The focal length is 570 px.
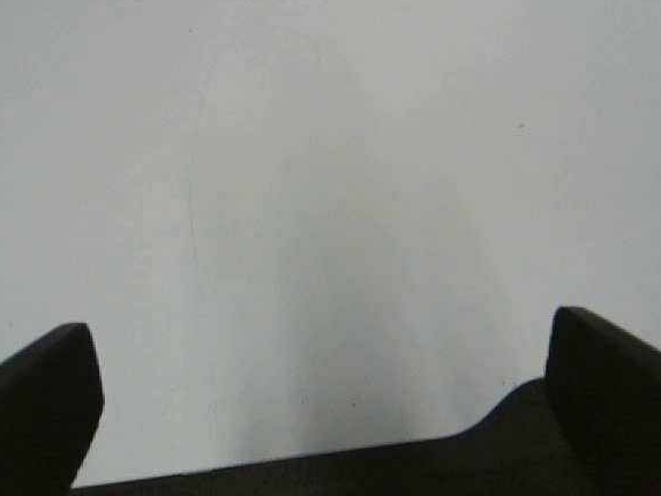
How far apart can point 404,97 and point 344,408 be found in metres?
0.208

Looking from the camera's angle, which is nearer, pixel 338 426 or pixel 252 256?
pixel 338 426

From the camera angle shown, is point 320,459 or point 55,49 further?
point 55,49

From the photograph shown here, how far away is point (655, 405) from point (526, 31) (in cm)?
37.4

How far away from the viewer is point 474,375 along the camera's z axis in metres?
0.326

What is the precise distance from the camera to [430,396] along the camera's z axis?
32.2cm

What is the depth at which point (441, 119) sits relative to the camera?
0.381 metres

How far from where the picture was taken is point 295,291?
340 millimetres

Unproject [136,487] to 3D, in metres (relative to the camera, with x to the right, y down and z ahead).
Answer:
(-0.101, 0.125, 0.302)

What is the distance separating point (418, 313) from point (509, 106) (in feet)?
0.520

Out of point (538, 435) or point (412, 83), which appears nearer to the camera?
point (538, 435)

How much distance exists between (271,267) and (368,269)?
5.9cm

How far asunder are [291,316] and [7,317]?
0.535 ft

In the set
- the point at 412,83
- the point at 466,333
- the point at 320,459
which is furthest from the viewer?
the point at 412,83

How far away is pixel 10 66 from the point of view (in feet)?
1.272

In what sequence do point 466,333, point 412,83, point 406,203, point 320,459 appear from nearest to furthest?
1. point 320,459
2. point 466,333
3. point 406,203
4. point 412,83

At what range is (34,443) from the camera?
0.319 feet

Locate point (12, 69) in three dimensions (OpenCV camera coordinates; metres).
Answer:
(-0.217, -0.122, 0.387)

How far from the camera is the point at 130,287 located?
33.8 centimetres

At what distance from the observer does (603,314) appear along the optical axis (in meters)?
0.340

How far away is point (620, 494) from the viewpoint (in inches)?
3.96

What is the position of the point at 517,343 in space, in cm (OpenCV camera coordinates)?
(10.8, 5.5, 33.3)

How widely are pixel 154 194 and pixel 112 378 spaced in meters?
0.114
